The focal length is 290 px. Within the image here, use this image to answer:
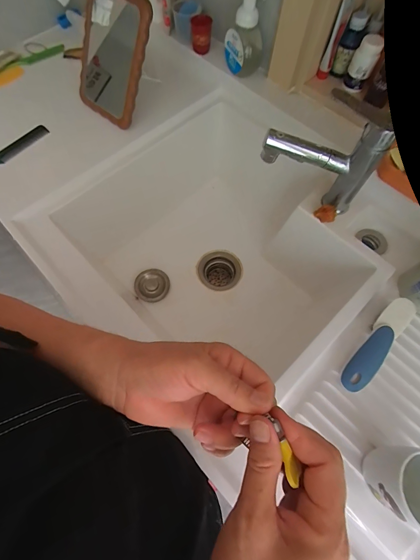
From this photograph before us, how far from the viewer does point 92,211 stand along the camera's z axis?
1.965ft

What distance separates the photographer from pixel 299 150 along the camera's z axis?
1.477 feet

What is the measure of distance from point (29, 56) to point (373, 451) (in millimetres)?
1048

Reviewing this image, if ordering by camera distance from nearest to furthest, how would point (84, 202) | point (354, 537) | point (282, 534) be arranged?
point (282, 534)
point (354, 537)
point (84, 202)

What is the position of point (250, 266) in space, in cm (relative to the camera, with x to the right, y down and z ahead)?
(10.1, -3.4, 71.0)

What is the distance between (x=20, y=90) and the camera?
672mm

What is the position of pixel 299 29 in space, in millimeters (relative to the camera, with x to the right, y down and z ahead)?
(163, -456, 522)

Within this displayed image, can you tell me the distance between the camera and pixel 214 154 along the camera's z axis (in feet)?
2.276

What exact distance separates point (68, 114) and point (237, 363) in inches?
33.13

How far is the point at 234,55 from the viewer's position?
59.8cm

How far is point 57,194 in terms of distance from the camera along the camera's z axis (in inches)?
21.49

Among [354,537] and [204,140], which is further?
[204,140]

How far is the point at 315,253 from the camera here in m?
0.637

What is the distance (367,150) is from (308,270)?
294 mm

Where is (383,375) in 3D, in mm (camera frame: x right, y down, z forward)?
(287, 158, 479)

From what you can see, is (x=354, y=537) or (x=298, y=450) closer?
(x=298, y=450)

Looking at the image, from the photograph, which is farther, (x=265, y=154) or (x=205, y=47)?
(x=205, y=47)

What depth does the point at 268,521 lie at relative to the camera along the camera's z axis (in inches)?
6.51

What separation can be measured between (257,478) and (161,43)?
3.006 feet

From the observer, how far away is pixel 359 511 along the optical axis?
0.395m

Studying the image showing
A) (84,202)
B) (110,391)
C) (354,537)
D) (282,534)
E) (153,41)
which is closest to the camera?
(282,534)

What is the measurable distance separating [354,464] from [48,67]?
100.7 centimetres

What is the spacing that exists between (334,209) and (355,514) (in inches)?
18.21
